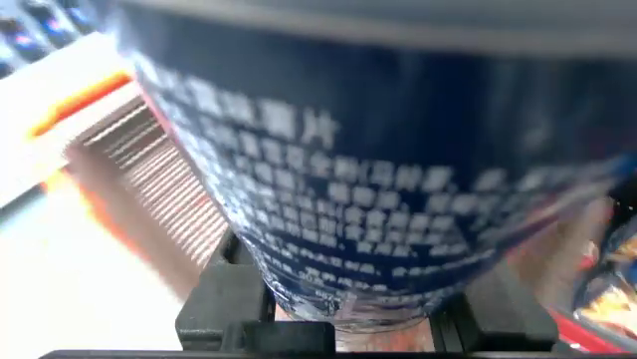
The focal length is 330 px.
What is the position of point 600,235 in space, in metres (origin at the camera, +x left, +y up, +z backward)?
(-0.262, -0.047, -0.297)

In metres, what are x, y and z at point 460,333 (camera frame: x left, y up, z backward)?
(-0.034, -0.035, -0.077)

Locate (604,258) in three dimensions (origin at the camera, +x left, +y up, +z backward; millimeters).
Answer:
(-252, -65, -282)

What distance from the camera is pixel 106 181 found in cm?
46.8

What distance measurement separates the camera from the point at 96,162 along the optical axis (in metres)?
0.471

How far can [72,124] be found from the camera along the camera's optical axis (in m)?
0.472

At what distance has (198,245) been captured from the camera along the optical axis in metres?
0.428

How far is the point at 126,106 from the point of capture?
0.491 metres

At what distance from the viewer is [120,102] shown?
1.616ft

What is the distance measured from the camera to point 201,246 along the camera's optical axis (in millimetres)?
426

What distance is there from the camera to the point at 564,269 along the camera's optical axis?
0.956 ft

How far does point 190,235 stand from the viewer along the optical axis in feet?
1.434
